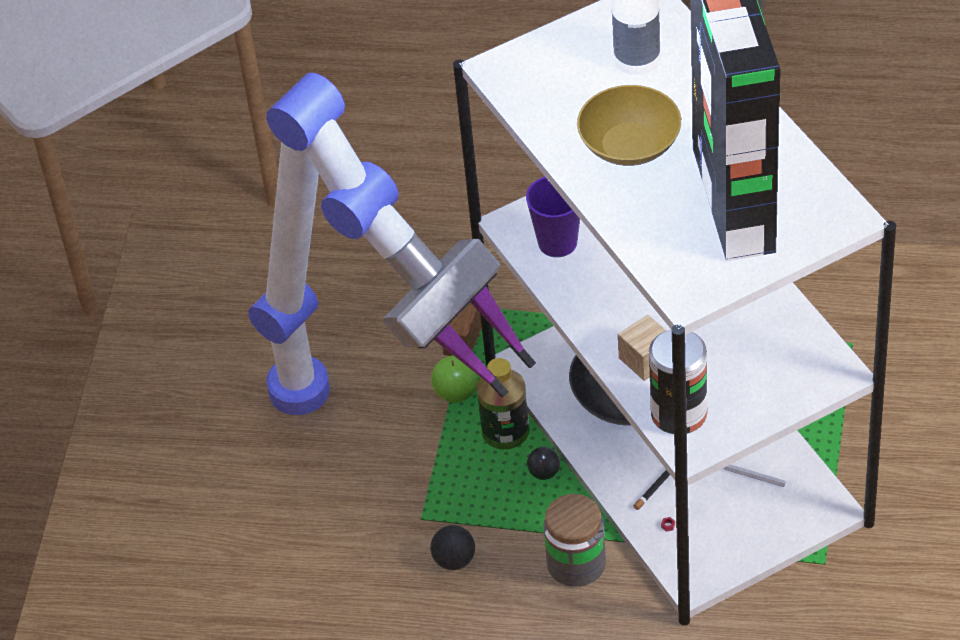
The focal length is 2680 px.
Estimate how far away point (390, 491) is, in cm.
345.8
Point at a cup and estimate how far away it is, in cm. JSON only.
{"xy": [552, 219], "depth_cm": 324.0}
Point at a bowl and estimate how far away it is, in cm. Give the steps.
Location: (629, 124)
Edge pixels: (577, 125), (681, 125)
Span in the image = 681 − 577 = 104 px
Real span ≈ 11.8 cm
Distance from the camera = focal length × real span ÷ span in the image = 2680 × 11.8 ÷ 104 = 304.1 cm
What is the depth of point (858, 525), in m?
3.360
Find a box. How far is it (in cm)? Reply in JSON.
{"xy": [736, 122], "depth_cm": 275.8}
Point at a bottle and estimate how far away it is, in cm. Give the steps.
Location: (505, 411)
Edge pixels: (479, 406), (526, 401)
Span in the image = √((526 − 479)² + (406 − 401)²) = 47 px
Real span ≈ 6.0 cm
Distance from the camera = focal length × real span ÷ span in the image = 2680 × 6.0 ÷ 47 = 342.1 cm
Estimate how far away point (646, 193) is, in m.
2.996
